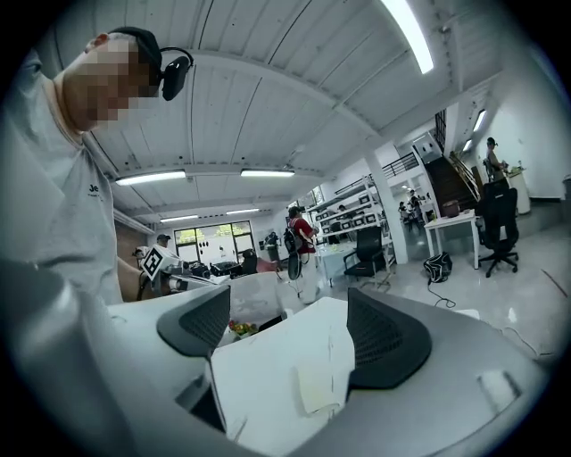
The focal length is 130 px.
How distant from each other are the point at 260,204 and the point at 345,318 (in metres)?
5.042

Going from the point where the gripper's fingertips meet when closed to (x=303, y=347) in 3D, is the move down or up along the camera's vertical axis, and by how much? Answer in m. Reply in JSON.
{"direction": "down", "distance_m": 0.372}

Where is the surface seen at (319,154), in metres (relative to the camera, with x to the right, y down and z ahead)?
(0.805, -1.654, 2.981)

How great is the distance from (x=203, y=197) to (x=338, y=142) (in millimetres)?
3881

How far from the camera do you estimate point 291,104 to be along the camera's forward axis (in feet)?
4.992

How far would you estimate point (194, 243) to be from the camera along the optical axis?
512.3 centimetres

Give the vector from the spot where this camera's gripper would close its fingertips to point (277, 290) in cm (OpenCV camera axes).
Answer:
(-6.1, 48.9, 92.4)

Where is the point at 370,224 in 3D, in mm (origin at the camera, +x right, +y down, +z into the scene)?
(1717, 13, 2486)

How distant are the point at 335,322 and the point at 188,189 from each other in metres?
3.880

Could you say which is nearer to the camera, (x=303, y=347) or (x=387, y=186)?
(x=303, y=347)

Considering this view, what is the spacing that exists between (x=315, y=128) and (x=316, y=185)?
2.279 metres

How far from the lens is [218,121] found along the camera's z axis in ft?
4.921

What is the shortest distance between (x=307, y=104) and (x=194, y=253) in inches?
245.05

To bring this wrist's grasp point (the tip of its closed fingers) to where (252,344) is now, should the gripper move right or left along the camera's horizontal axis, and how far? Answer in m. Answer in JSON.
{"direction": "left", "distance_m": 0.128}

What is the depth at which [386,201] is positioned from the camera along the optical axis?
99.28 inches

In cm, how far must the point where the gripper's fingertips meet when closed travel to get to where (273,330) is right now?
56.9

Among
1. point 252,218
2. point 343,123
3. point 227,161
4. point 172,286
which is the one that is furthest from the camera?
point 252,218

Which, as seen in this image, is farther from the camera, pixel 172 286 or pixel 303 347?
pixel 303 347

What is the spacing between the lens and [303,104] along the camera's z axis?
1.553 meters

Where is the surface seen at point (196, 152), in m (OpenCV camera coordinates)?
(-1.537, -1.232, 1.910)

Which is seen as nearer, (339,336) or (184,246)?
(339,336)

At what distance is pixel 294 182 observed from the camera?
13.978ft

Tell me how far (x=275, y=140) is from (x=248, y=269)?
240.1cm

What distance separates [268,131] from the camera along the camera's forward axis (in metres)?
1.966

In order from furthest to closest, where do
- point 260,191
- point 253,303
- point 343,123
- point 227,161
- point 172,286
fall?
point 260,191, point 227,161, point 343,123, point 253,303, point 172,286

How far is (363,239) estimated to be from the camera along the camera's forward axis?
6.722 ft

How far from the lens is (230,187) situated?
3544 mm
